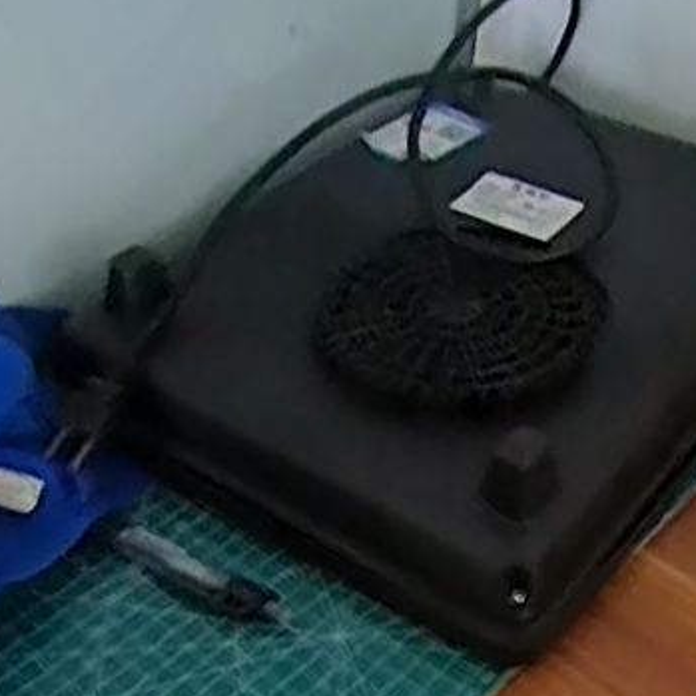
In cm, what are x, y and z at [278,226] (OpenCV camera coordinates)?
(-3.0, -5.3, 52.4)

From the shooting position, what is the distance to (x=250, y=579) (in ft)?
1.515

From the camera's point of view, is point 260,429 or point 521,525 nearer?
point 521,525

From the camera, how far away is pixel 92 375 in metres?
0.496

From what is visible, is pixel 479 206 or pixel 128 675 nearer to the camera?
pixel 128 675

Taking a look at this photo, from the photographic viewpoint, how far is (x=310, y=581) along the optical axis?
0.460m

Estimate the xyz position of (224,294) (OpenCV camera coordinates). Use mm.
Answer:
(-53, -23, 513)

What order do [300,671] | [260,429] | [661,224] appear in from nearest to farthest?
[300,671]
[260,429]
[661,224]

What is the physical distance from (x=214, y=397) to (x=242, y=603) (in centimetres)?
9.3

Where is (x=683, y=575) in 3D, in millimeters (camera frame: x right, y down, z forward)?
(129, 87, 440)

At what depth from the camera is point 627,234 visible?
542mm

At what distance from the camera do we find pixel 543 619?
1.400 ft

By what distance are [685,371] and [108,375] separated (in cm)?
24.9

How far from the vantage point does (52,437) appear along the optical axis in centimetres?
48.6

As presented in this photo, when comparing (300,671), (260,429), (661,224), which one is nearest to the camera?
(300,671)

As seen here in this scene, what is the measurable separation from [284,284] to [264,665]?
0.545ft

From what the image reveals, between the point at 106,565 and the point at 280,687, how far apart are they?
94mm

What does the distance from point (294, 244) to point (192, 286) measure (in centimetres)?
4.8

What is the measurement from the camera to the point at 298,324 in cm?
50.5

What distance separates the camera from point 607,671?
1.349 ft

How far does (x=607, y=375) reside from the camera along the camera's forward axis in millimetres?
487

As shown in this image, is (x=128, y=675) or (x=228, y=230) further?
(x=228, y=230)

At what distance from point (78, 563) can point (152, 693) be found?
7.0 centimetres
